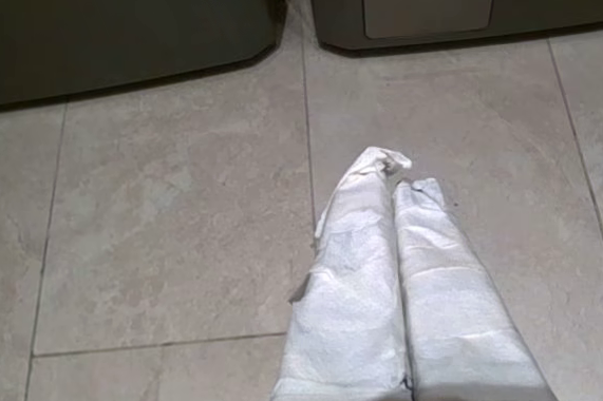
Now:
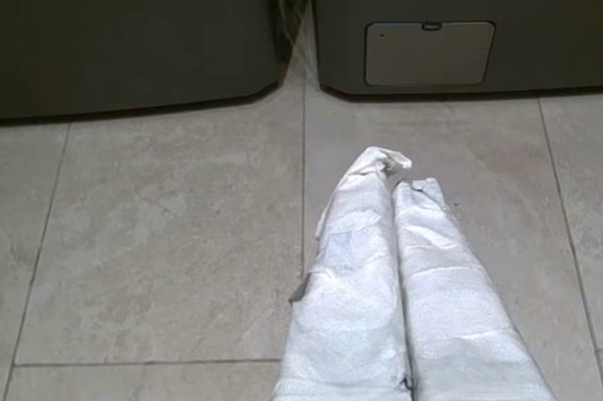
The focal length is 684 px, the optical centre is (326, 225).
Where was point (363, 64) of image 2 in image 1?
[362, 18]
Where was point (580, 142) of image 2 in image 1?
[594, 82]
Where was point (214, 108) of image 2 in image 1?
[212, 75]
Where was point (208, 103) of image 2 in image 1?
[205, 71]
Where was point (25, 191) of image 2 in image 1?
[27, 178]
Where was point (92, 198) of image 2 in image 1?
[95, 180]
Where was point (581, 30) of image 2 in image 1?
out of view
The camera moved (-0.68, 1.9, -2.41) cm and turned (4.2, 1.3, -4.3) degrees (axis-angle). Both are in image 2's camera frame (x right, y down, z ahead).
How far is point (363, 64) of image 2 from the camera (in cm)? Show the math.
Match in image 1: (362, 18)
Lens distortion: small
Without the rotation = (362, 18) rotated by (-4.2, -1.3, 4.3) degrees = (359, 74)
Parallax in y = 74 - 64 = 10 px
Pixels from centre = 74 - 225 = -151 px
Depth = (focal length * move down - pixels from centre * move ahead) / parallax = (684 * 1.9 - (-151) * (-2.41)) / 10 = (1299.6 - 363.91) / 10 = 935.69 / 10 = 93.6 cm
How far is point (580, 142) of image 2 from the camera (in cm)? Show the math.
Match in image 1: (594, 82)
Lens distortion: small
Without the rotation = (594, 82) rotated by (-4.2, -1.3, 4.3) degrees = (581, 154)
Parallax in y = 154 - 142 = 12 px
Pixels from centre = 154 - 225 = -71 px
Depth = (focal length * move down - pixels from centre * move ahead) / parallax = (684 * 1.9 - (-71) * (-2.41)) / 12 = (1299.6 - 171.11) / 12 = 1128.49 / 12 = 94.0 cm
